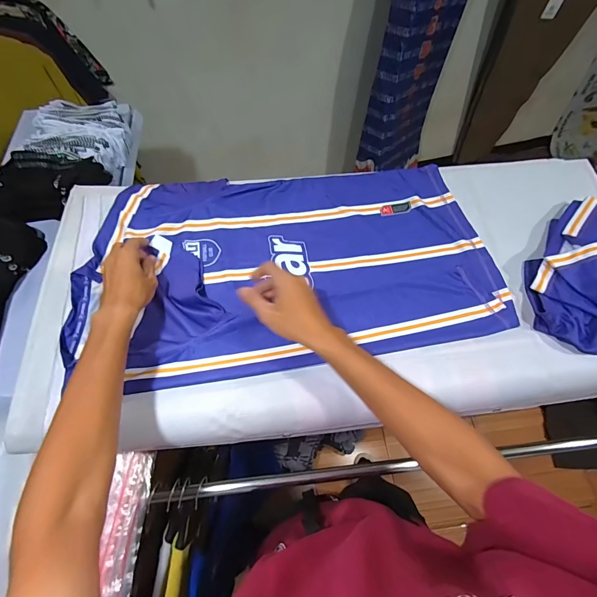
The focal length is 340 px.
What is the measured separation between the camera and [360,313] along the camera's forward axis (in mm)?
564

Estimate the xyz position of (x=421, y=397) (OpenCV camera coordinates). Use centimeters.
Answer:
(14.5, 11.6, 39.6)

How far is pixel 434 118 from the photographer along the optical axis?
1.76 meters

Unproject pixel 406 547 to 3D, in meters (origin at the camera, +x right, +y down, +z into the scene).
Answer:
(0.121, 0.277, 0.375)

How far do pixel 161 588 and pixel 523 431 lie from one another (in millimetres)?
1440

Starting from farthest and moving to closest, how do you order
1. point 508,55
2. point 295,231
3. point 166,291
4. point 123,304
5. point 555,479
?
point 508,55 > point 555,479 > point 295,231 > point 166,291 > point 123,304

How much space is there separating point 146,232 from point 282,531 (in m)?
0.54

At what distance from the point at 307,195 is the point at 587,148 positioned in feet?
7.58

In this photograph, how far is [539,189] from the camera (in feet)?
2.18

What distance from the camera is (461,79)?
5.285 ft

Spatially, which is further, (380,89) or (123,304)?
(380,89)

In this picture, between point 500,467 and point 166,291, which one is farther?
point 166,291

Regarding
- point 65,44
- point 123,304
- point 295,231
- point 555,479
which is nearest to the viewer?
point 123,304

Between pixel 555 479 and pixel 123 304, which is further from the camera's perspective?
pixel 555 479

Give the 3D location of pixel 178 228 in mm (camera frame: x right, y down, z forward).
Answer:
(-216, -125, 603)

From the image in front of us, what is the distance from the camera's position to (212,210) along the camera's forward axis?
0.62 m

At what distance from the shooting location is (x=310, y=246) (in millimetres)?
598

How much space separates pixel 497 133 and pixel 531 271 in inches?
63.83

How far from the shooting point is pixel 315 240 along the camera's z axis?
60.1 centimetres

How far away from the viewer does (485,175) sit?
69.1 centimetres

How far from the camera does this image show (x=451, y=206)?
633 mm

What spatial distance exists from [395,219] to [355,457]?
3.538 ft

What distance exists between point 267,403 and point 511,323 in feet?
1.33
